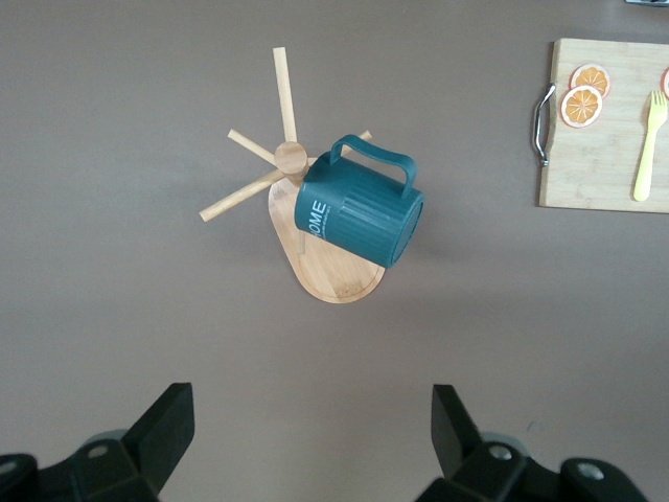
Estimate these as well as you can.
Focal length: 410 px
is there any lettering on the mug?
Yes, there's white lettering on its side.

What's the range from the camera to the spot at <419, 410>? Reply in plain English.
The image puts the spot at <419, 410> at a depth of 635 mm.

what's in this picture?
A teal mug hangs on a wooden rack on a grey surface, with a light cutting board holding a pale yellow fork and citrus slices at the right, and black gripper fingers at the bottom.

Checking: how far is the spot at <322, 115> from my camera right now? Reply in plain English.
The range from the camera to the spot at <322, 115> is 580 mm.

Nearer to camera: the cup at <359, 215>, or the spot at <172, 317>? Reply in plain English.
Of the cup at <359, 215> and the spot at <172, 317>, the camera is closer to the cup at <359, 215>.

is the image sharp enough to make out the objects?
Yes, the main objects look reasonably sharp and are easy to make out.

Find the depth of the spot at <457, 18>. Reply in plain English.
In this image, the depth of the spot at <457, 18> is roughly 574 mm.

